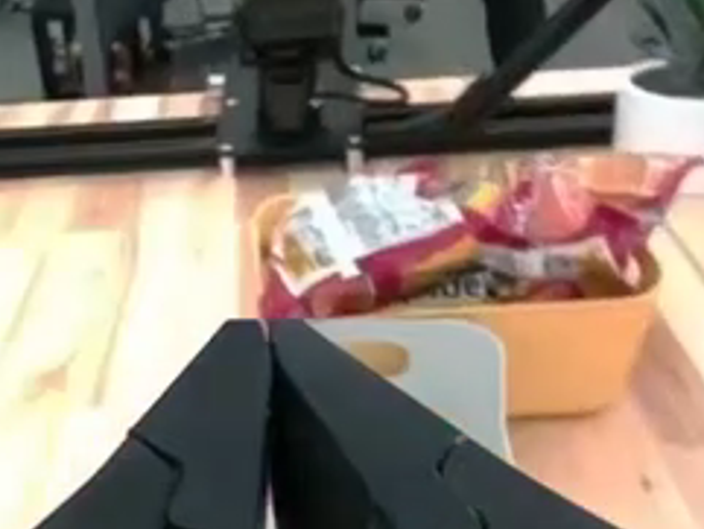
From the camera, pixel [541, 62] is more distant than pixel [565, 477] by 30.9 centimeters.
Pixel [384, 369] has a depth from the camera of 49.0 centimeters.
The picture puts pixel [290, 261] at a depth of 48.5 centimeters.
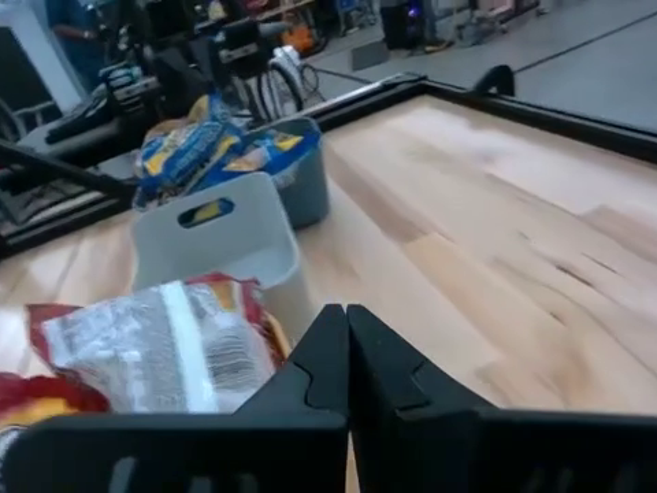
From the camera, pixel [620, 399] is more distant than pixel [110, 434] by 19.7 centimeters.
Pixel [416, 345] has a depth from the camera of 29.4 centimeters.
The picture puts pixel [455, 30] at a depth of 509.1 centimeters.
